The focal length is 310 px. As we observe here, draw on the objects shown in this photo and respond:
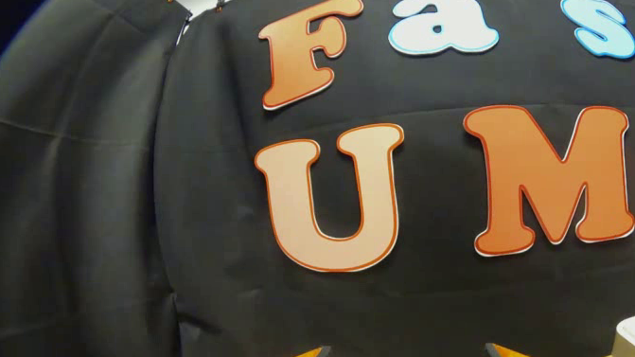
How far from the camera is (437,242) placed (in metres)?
0.496

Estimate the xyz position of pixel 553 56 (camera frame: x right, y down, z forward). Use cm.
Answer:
(45.4, -32.2, 44.6)

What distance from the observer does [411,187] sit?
516mm

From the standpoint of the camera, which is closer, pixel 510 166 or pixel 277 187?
pixel 510 166

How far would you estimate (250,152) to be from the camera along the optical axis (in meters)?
0.628

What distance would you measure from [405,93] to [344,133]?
0.467 ft

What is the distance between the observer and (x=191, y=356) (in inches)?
19.11

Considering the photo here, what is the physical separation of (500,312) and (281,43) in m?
0.823

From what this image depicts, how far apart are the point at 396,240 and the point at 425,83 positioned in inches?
13.49

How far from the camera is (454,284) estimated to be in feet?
1.578

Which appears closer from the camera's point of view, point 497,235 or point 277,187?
point 497,235

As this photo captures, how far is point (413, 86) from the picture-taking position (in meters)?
0.535

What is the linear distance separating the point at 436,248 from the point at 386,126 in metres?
0.269

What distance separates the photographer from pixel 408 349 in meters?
0.505

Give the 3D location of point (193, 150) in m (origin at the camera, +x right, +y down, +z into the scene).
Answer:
(-0.263, -0.073, 0.599)

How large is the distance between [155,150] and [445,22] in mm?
666

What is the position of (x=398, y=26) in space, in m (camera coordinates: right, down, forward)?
(0.147, -0.384, 0.572)

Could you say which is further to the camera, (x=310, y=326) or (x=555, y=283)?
(x=310, y=326)

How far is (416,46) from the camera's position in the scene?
0.551 meters

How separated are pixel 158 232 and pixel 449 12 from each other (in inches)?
30.74

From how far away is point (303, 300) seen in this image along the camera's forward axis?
57.4 cm
